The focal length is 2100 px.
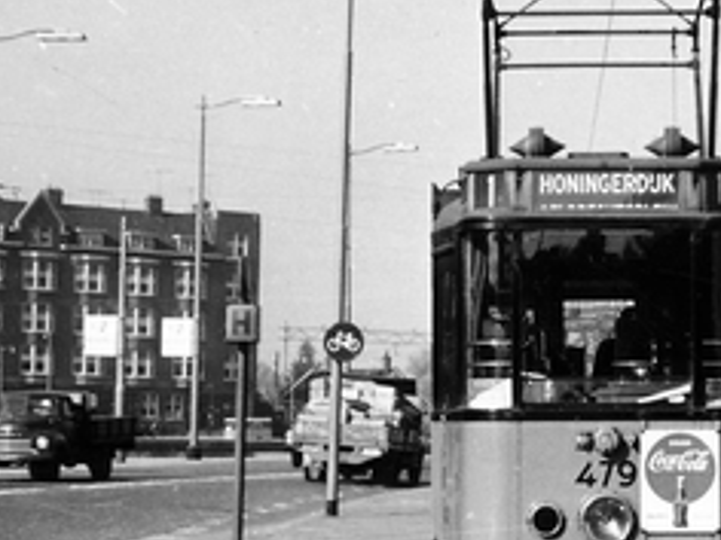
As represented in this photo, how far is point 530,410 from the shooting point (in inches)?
478

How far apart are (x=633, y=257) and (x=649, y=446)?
1108mm

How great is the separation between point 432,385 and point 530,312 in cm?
105

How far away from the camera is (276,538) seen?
25.5 m

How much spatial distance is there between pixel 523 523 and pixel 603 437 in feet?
2.23

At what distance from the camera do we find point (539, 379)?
40.1 feet

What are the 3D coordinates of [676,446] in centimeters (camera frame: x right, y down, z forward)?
(183, 103, 1208)

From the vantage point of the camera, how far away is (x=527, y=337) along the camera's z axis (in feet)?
40.1

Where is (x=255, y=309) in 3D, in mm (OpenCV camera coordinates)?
(-993, 376, 19831)

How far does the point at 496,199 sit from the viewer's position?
40.4 ft

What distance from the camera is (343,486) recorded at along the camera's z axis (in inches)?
1927

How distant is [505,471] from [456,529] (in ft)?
1.72

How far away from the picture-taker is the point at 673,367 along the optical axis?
1220cm

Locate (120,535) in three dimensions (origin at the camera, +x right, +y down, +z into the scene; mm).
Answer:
(-3053, 3386, 26723)

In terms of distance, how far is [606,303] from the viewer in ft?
40.3

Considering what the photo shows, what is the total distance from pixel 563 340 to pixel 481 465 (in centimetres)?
88

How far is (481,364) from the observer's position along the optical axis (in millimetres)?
12259

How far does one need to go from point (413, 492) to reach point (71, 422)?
839 cm
